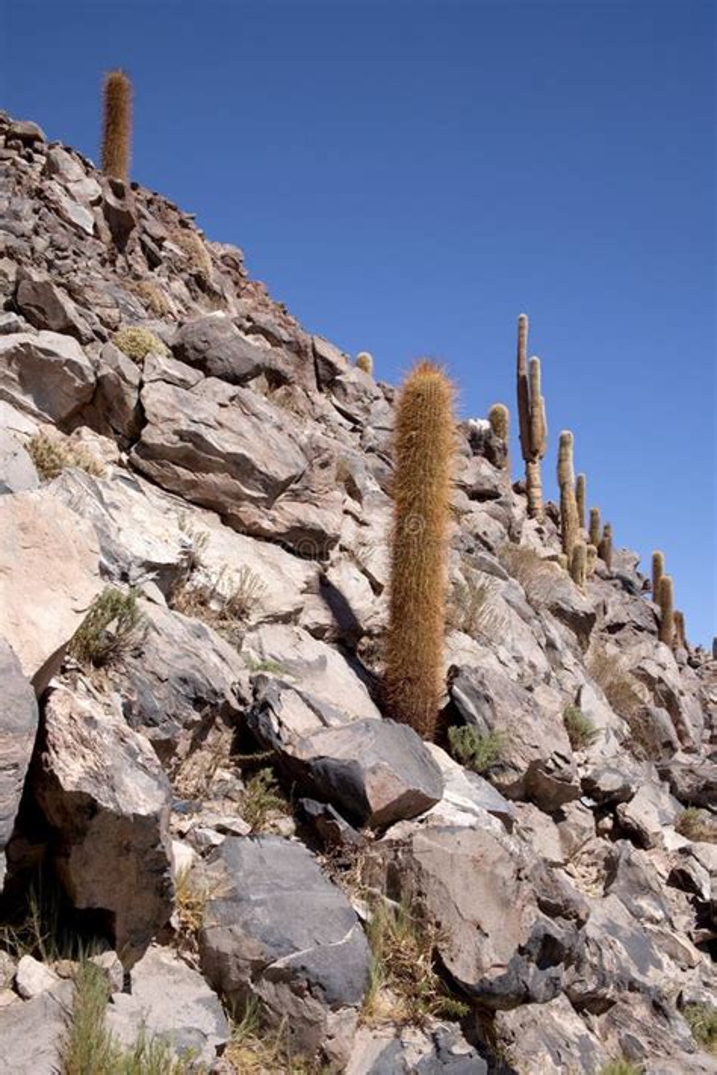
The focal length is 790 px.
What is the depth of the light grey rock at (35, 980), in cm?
313.7
